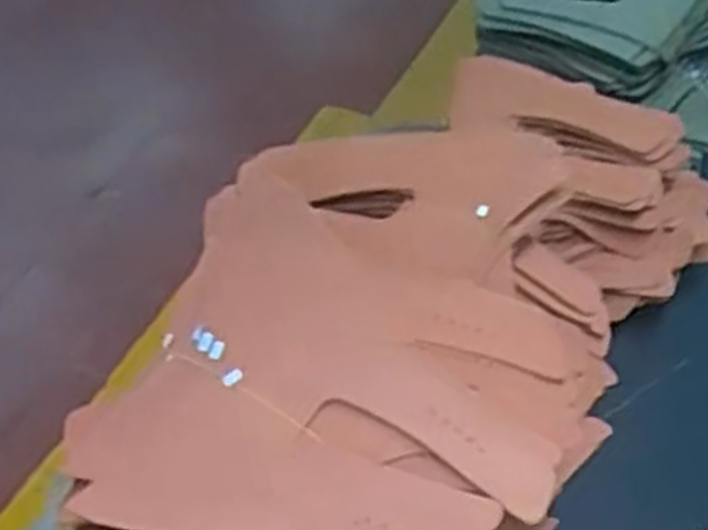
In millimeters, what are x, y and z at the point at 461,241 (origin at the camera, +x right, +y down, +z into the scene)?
(58, -12, 536)

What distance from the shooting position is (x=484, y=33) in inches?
33.05

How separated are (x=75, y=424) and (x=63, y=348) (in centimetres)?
151.7

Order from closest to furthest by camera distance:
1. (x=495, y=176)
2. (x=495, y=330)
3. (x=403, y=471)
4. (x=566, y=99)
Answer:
(x=403, y=471) < (x=495, y=330) < (x=495, y=176) < (x=566, y=99)

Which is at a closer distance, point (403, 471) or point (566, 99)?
point (403, 471)

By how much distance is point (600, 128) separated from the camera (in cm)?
74.1

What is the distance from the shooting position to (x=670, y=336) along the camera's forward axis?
74.6cm

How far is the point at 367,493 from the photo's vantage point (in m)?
0.429

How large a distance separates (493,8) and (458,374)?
48.9cm

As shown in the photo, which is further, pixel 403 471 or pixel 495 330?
pixel 495 330

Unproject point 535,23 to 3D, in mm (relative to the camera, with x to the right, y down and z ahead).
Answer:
(150, -197, 823)

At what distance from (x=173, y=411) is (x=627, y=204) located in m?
0.383

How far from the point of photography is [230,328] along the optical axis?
1.578 ft

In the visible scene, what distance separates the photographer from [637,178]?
0.725 meters

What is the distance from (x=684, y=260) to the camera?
2.363 ft

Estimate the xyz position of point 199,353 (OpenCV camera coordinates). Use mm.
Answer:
(-71, 42, 480)

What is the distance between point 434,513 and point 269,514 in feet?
0.239

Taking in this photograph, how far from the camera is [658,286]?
2.368 ft

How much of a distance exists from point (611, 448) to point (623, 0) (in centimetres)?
38.3

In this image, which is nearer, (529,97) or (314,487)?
(314,487)

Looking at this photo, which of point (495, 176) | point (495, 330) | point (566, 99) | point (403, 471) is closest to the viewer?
point (403, 471)

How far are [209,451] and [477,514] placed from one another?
0.130m

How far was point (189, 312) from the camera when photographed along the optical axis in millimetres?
500
